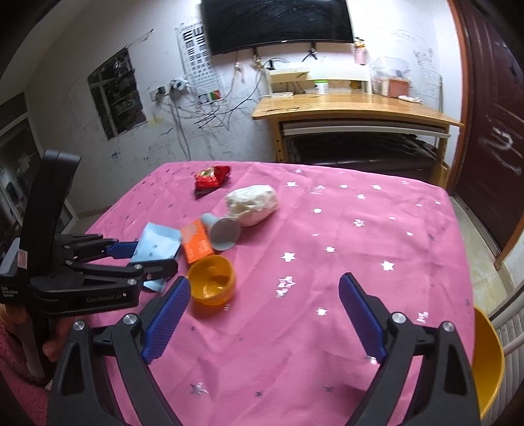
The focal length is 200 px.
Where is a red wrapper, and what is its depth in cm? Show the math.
Position in the image: (210, 179)
Opposite edges: (195, 186), (230, 171)
Span in pixels = √((230 − 195)² + (186 − 171)²) = 38 px
Real span ≈ 5.8 cm
Depth = focal length × real span / span in pixels = 200 × 5.8 / 38 = 30.5 cm
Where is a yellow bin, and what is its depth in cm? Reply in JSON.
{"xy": [212, 275], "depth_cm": 17.1}
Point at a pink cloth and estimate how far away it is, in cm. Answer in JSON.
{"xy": [270, 360], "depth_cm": 11.9}
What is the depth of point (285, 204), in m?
0.239
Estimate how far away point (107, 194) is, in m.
1.933
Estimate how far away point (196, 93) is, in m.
1.240
